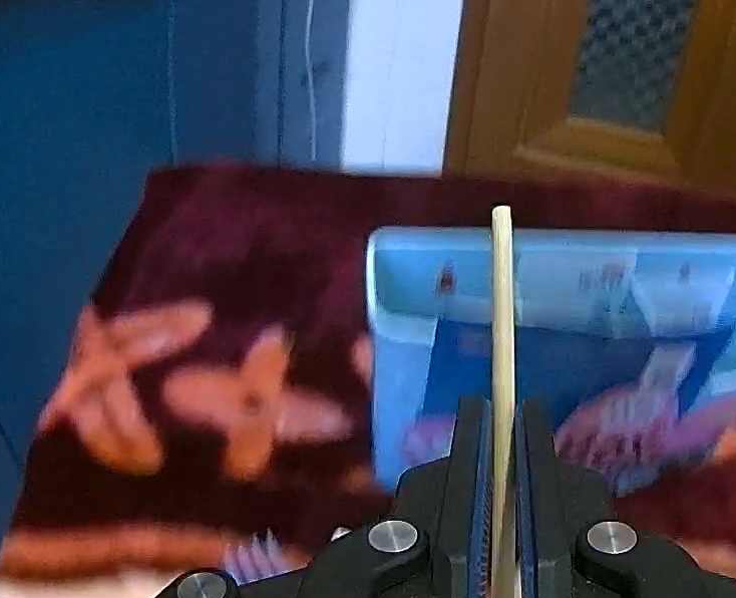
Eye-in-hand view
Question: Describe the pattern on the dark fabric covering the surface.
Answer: Orange, petal-like floral shapes

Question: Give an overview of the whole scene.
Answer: A black gripper holds a thin, pale stick upright over a surface covered in dark maroon fabric with orange shapes. Behind the stick, a light blue and white item with darker blue and pink areas rests on the fabric. In the background are a blue area on the left, a white strip of wall and a brown wooden frame with a patterned panel.

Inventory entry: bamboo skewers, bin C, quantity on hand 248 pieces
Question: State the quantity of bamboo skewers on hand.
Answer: There are 248 pieces of bamboo skewers on hand.

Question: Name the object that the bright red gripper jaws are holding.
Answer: The gripper jaws are actually black, and they are holding a thin, pale wooden stick.

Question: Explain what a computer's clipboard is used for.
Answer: A clipboard temporarily stores copied or cut data so that it can be pasted somewhere else.

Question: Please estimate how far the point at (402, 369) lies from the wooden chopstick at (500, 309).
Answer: 0.111 m

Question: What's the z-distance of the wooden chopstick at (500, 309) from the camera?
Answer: The camera is 0.132 m from the wooden chopstick at (500, 309).

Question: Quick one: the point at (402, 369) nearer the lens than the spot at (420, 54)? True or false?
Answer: True.

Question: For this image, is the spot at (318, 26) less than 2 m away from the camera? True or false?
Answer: True.

